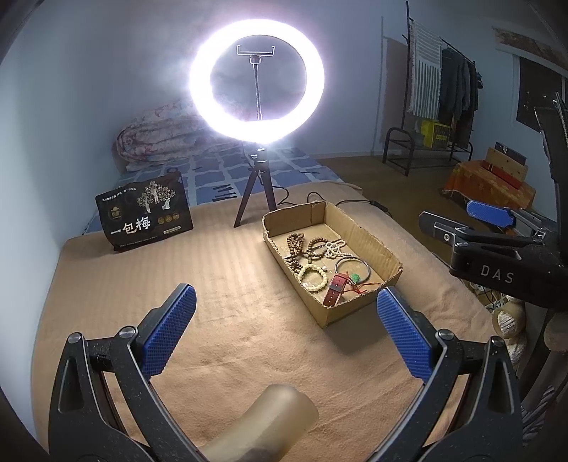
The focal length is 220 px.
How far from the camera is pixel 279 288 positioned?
373 millimetres

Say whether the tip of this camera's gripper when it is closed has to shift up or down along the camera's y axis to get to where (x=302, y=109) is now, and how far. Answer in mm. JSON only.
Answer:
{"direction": "up", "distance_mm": 263}

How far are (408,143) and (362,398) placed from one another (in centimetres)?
208.9

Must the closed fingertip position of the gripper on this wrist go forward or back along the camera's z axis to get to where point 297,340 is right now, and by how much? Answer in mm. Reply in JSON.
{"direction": "forward", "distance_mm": 160}

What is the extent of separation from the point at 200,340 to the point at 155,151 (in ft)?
3.34

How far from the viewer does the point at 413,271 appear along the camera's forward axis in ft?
1.29

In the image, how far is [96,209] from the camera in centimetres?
63.9

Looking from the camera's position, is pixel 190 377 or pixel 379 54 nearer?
pixel 190 377

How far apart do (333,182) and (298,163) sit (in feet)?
0.82

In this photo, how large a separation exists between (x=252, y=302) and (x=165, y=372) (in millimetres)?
191

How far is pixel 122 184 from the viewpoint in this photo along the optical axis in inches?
32.66

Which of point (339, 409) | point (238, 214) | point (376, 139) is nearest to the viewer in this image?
point (339, 409)

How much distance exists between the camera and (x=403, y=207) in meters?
1.24

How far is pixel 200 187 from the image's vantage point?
74.5 cm

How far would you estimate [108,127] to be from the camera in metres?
0.77

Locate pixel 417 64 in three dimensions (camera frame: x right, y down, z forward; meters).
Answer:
(1.127, -1.359, 1.218)

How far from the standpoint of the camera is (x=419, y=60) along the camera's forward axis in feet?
3.93

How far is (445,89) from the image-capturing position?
1.38 meters

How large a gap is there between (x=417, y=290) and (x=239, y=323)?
33.2 centimetres

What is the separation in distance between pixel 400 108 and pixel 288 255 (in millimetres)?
2283

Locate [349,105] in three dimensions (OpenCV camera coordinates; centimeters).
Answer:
(59.0, -107.7, 171.9)

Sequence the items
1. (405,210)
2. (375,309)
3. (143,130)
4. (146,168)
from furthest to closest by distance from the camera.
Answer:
(405,210), (146,168), (143,130), (375,309)

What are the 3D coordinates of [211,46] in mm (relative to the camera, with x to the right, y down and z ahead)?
(-131, -317, 277)

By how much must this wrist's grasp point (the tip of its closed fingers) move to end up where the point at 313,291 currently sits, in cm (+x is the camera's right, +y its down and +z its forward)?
(5.0, 8.0, 22.9)

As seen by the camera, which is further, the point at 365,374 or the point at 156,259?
the point at 156,259

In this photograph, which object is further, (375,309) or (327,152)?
(327,152)

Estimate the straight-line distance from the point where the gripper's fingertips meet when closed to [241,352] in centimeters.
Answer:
21.5
